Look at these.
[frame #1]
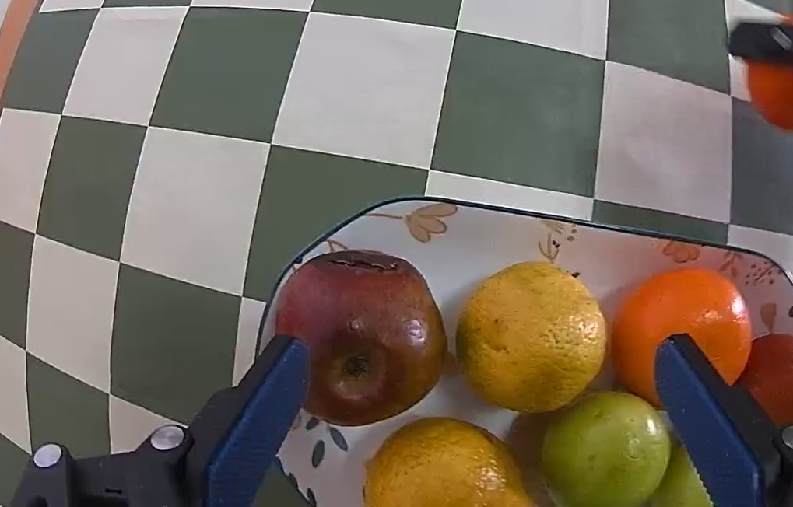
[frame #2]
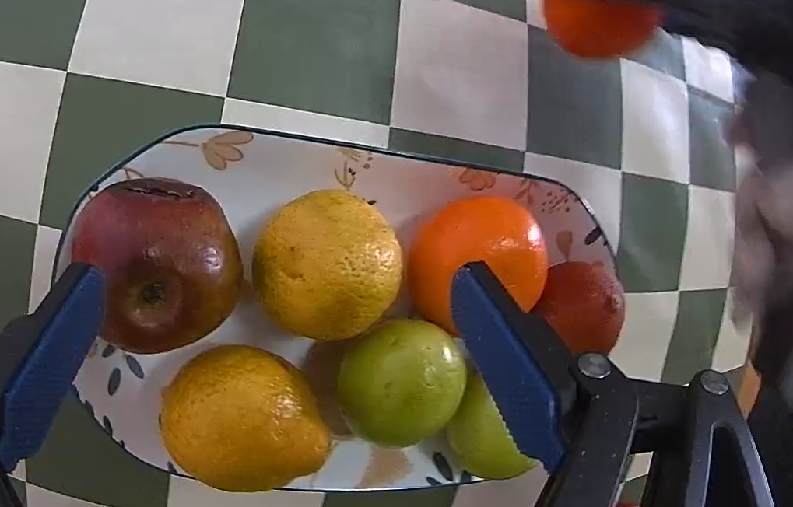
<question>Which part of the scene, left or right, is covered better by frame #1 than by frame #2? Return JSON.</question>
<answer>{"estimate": "left"}</answer>
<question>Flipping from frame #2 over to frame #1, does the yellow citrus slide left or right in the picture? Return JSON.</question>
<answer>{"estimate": "right"}</answer>
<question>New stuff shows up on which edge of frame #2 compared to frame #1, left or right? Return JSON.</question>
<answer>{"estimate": "right"}</answer>
